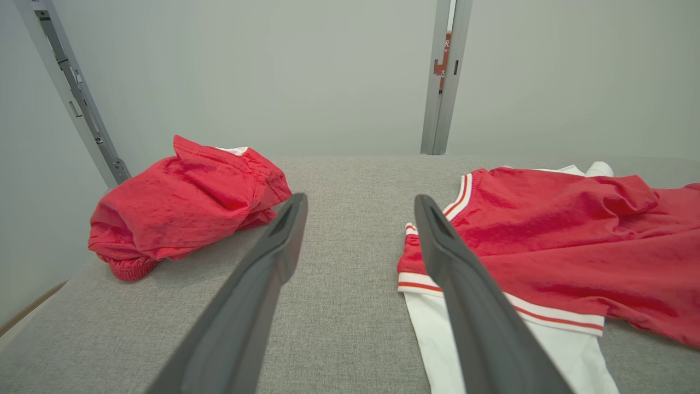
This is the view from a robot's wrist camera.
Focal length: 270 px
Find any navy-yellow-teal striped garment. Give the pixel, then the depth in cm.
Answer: I can't tell, because I don't see any navy-yellow-teal striped garment.
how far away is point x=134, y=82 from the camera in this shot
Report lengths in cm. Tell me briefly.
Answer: Roughly 72.2 centimeters.
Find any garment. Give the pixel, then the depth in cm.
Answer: x=573, y=241, 25.6 centimeters
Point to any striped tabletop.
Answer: I can't see the striped tabletop here.
